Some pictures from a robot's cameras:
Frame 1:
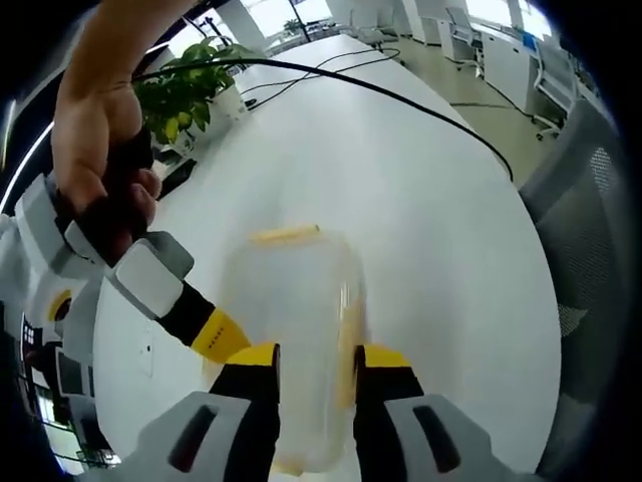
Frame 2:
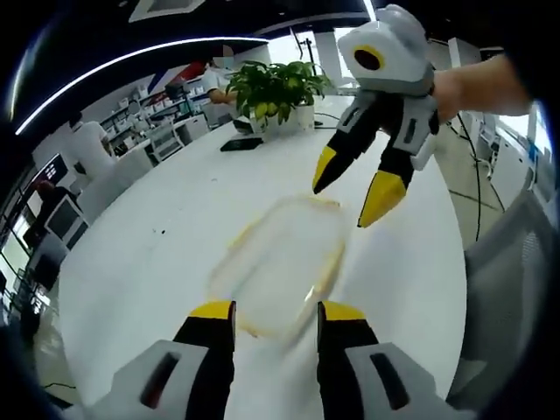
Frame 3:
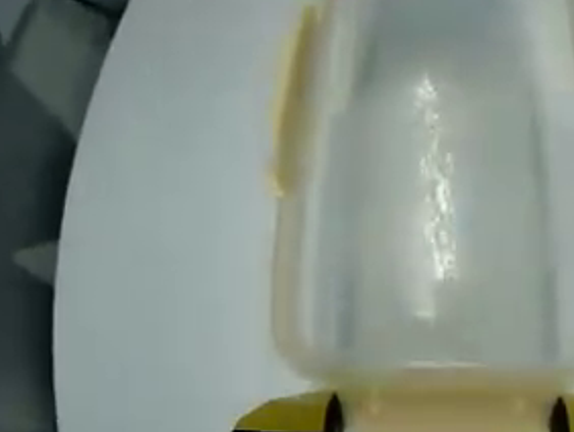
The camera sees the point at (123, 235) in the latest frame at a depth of 11 inches.
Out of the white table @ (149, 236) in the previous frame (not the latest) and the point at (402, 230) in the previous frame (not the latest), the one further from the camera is the white table @ (149, 236) in the previous frame (not the latest).
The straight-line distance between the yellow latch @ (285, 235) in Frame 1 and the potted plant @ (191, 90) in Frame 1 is 18 inches.
